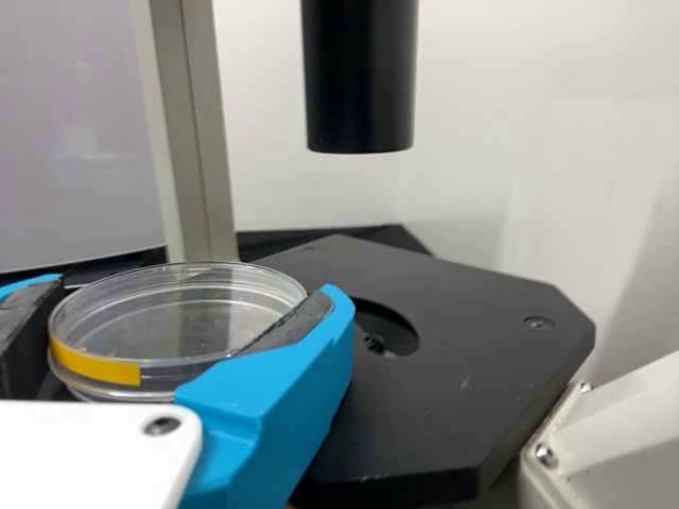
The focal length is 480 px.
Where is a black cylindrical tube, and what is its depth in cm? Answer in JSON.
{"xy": [359, 41], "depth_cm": 18.1}
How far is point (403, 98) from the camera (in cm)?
19.3
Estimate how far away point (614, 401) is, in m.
0.14
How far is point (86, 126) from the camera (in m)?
0.41
